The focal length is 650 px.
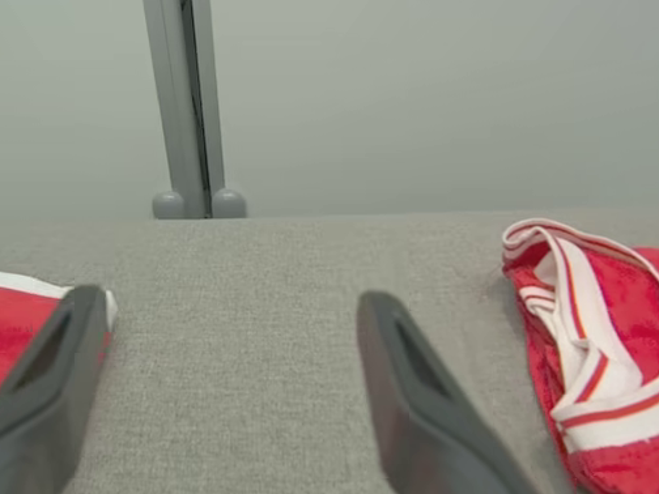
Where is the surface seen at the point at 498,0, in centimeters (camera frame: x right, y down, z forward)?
(15.6, -23.2, 63.5)

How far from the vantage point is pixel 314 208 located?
29.45 inches

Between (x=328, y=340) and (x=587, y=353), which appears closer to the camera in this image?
(x=587, y=353)

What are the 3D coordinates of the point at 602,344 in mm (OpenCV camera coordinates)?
(114, 41, 288)

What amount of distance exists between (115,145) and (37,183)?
0.11 m

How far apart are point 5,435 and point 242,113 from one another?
640mm

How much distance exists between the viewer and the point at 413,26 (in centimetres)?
64.4

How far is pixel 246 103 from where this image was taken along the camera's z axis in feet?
2.23

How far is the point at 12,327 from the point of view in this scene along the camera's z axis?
0.26 meters

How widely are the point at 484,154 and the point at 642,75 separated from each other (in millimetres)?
162

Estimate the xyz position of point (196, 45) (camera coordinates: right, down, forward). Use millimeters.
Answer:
(-136, -207, 646)

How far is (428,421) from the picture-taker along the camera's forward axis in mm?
81

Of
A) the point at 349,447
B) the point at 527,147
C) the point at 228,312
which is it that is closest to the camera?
the point at 349,447

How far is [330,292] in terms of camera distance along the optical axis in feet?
1.18

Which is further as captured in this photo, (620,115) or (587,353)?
(620,115)

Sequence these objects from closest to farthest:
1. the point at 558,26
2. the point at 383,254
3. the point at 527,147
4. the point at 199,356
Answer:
the point at 199,356, the point at 383,254, the point at 558,26, the point at 527,147

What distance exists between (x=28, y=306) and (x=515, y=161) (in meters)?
0.57

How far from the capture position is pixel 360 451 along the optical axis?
0.855 ft

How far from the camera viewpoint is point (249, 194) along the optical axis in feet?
2.42

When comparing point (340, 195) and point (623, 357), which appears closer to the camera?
point (623, 357)

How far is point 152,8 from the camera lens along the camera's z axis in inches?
24.60

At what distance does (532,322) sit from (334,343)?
0.10 metres

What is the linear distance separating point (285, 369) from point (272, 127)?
1.443 feet
